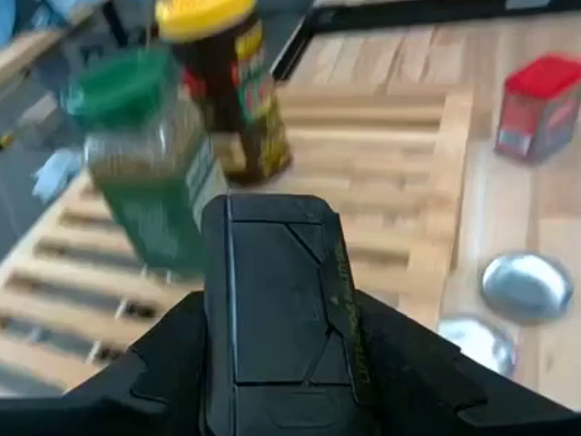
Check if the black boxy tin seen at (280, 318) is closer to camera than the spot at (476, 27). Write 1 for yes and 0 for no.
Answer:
1
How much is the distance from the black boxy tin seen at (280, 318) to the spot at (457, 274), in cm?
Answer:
36.3cm.
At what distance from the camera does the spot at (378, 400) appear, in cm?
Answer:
8.1cm.
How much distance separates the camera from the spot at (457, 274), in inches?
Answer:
16.7in.
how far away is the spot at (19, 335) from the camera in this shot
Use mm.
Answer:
232mm.
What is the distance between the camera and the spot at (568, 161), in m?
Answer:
0.493m.
